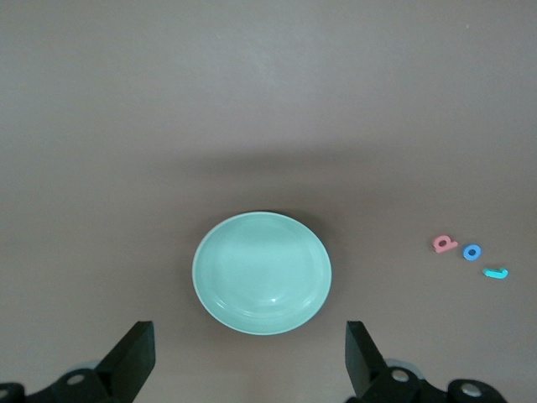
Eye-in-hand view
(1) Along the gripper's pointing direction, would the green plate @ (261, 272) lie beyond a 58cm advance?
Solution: no
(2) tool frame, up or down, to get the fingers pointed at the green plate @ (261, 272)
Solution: down
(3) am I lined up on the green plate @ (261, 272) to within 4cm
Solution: no
